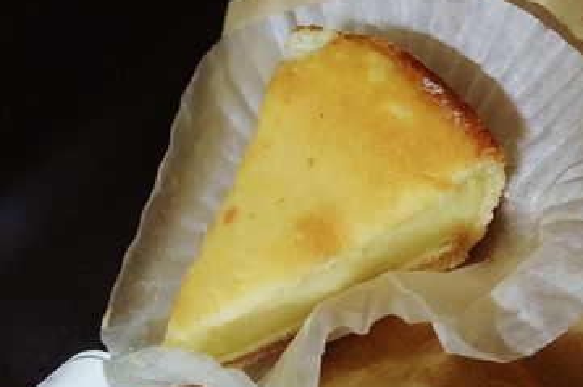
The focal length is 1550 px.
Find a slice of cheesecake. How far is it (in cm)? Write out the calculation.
Pixel: (338, 192)
Edges: (167, 347), (444, 86)
Apparent size = sqrt((444 - 167)^2 + (347 - 86)^2) = 381 px
Actual size: about 11.4 cm
Distance from the camera = focal length * actual size / apparent size = 1550 * 11.4 / 381 = 46.4 cm
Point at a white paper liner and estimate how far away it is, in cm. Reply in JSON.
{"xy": [524, 237], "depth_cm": 46.8}
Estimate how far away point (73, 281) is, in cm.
51.9
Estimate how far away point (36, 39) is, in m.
0.551
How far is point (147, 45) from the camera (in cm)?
55.7
